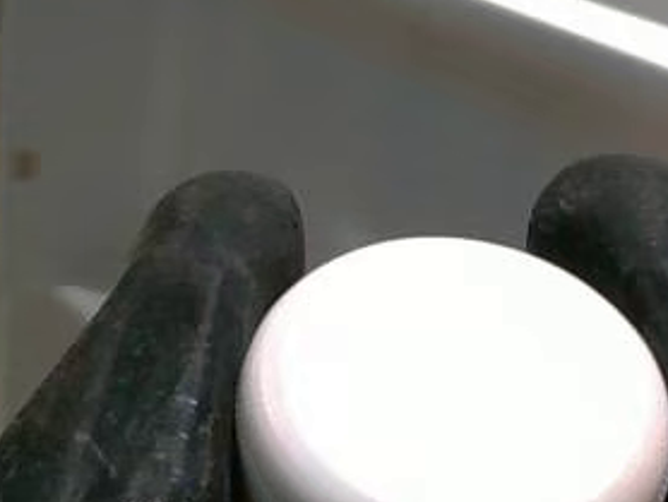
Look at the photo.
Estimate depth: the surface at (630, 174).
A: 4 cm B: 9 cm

B: 9 cm

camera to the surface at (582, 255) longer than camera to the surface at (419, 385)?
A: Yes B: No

A: Yes

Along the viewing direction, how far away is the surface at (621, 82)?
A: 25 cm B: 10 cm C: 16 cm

A: 25 cm

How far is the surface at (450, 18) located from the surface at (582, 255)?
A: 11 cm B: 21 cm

B: 21 cm

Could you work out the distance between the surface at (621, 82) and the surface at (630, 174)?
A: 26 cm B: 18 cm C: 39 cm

B: 18 cm

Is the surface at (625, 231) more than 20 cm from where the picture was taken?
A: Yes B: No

B: No

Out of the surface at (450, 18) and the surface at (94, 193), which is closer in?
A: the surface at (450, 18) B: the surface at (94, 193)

A: the surface at (450, 18)

